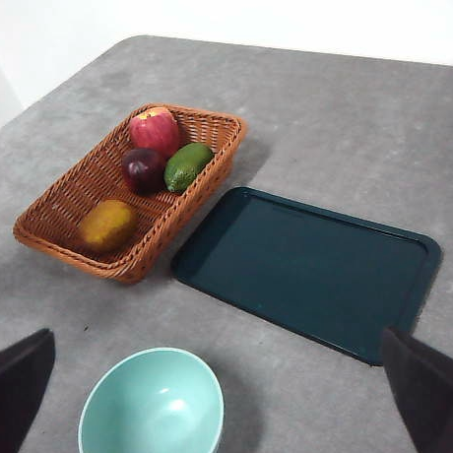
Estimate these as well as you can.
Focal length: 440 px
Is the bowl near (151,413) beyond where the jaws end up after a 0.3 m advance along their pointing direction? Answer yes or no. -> No
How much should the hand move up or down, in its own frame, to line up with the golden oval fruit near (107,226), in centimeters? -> Down: 10.8 cm
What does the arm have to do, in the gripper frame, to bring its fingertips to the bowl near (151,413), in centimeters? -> Left: 6.1 cm / down: 22.7 cm / forward: 21.6 cm
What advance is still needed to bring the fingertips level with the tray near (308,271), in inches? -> 13.0 in
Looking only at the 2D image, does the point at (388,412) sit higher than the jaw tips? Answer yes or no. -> No
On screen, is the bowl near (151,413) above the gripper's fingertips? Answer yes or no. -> No
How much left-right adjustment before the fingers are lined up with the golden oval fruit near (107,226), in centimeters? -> Left: 13.0 cm
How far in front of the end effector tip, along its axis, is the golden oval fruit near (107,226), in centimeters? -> 39.0 cm
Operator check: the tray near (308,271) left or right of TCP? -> Right
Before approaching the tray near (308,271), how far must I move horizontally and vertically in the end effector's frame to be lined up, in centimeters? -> Right: 9.9 cm / down: 13.9 cm
